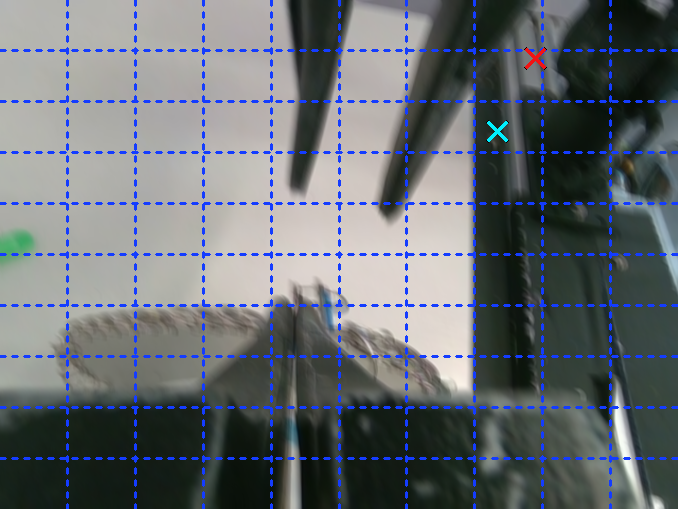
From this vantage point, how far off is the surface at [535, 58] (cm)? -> 58.9 cm
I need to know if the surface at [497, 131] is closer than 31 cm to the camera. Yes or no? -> no
